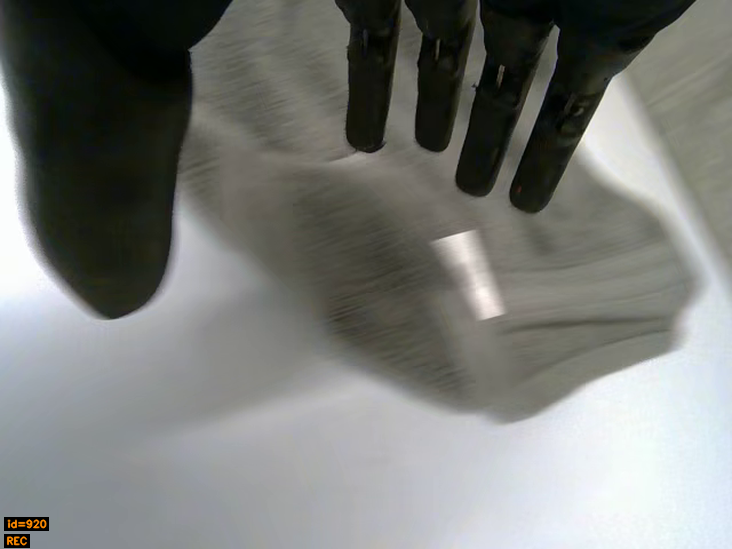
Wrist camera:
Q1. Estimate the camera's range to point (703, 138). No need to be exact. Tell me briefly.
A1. Roughly 547 millimeters.

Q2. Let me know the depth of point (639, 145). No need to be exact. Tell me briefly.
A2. 567 millimeters from the camera.

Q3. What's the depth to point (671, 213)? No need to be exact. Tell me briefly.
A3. Around 538 millimeters.

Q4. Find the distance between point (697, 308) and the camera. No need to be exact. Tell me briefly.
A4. It's roughly 471 millimeters from the lens.

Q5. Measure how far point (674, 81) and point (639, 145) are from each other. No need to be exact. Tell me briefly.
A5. Looks like 94 millimeters.

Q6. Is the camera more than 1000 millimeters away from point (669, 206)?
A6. nope

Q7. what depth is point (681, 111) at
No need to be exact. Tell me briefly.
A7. I'd estimate 565 millimeters.

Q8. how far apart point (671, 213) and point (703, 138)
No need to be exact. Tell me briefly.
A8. ~103 millimeters

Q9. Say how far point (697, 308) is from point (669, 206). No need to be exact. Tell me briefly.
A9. I'd say 139 millimeters.

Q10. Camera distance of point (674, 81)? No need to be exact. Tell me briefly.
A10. 569 millimeters, roughly.

